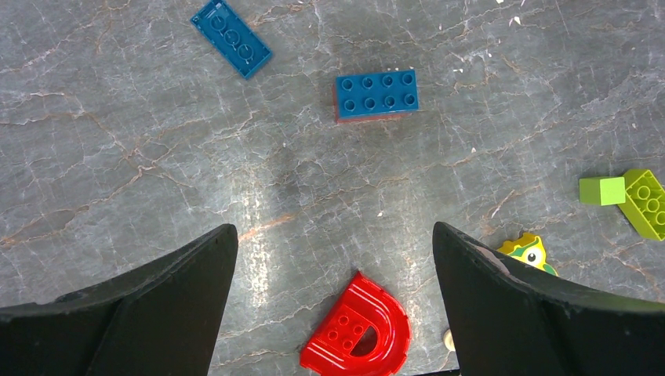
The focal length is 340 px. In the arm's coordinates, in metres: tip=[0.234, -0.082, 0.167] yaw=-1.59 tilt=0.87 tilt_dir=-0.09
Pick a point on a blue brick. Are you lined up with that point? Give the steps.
Blue brick: at (218, 23)
Going straight down, the gripper lands at: (319, 206)
Offset right in the image ≈ -0.083 m
Offset up in the image ≈ 0.152 m
Image right, in the arm's axes = (cos(yaw), sin(yaw)) = (cos(-1.59), sin(-1.59)) = (-0.019, -1.000)
Image up, in the arm's axes = (-sin(yaw), cos(yaw)) = (1.000, -0.019)
Move = offset right × image right + offset up × image up = -0.083 × (-0.019, -1.000) + 0.152 × (1.000, -0.019) = (0.154, 0.080) m
Goal = tip + move = (0.234, -0.082) + (0.154, 0.080) = (0.388, -0.002) m
Length of the move = √(0.154² + 0.080²) = 0.174 m
Lined up (within 0.02 m)? 0.174 ≥ 0.02, so no
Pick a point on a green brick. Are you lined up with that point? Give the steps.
Green brick: at (601, 189)
Going straight down, the gripper lands at: (319, 206)
Offset right in the image ≈ 0.257 m
Offset up in the image ≈ 0.013 m
Image right, in the arm's axes = (cos(yaw), sin(yaw)) = (cos(-1.59), sin(-1.59)) = (-0.019, -1.000)
Image up, in the arm's axes = (-sin(yaw), cos(yaw)) = (1.000, -0.019)
Move = offset right × image right + offset up × image up = 0.257 × (-0.019, -1.000) + 0.013 × (1.000, -0.019) = (0.008, -0.257) m
Goal = tip + move = (0.234, -0.082) + (0.008, -0.257) = (0.242, -0.339) m
Length of the move = √(0.008² + (-0.257)²) = 0.257 m
Lined up (within 0.02 m)? 0.257 ≥ 0.02, so no
